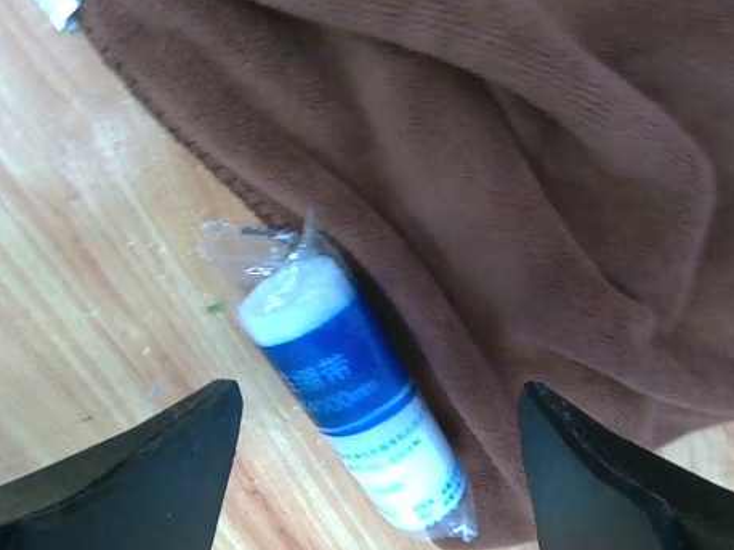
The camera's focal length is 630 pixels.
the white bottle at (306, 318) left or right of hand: Left.
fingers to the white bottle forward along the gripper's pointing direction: 0.6 inches.
